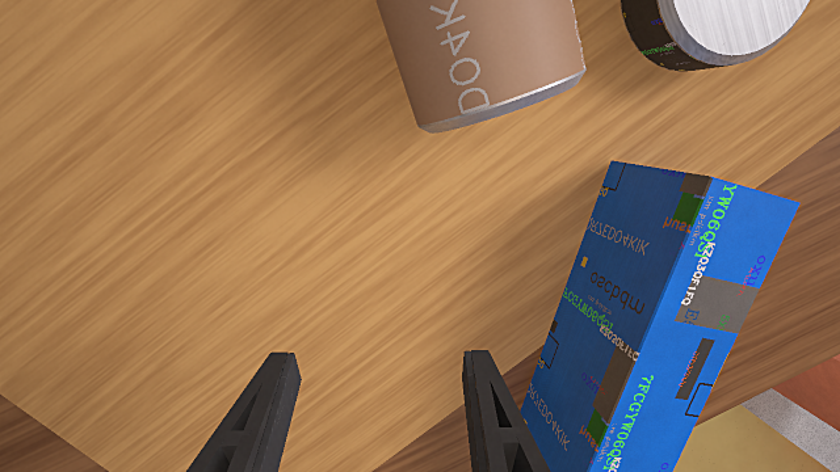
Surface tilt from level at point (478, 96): 27°
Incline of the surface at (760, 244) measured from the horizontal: 0°
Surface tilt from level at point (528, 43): 4°
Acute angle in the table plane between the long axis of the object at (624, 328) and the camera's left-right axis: 75°
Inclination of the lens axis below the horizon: 72°
